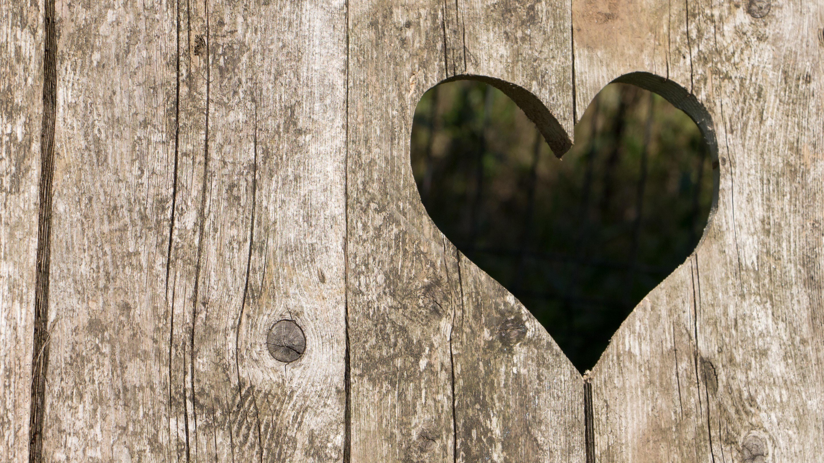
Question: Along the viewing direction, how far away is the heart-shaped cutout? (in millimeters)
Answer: 374 millimeters.

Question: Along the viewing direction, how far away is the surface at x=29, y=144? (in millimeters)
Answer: 150 millimeters.

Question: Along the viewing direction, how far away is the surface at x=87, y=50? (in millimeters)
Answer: 153 millimeters.

